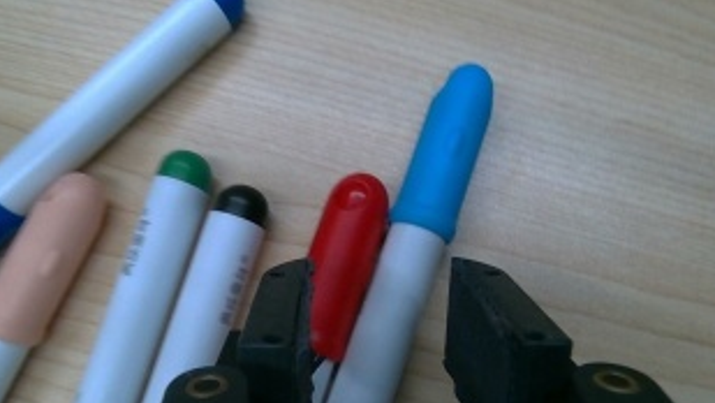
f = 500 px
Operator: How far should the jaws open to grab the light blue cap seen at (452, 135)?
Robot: 1.5 cm
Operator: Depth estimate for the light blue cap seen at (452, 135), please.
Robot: 12.7 cm
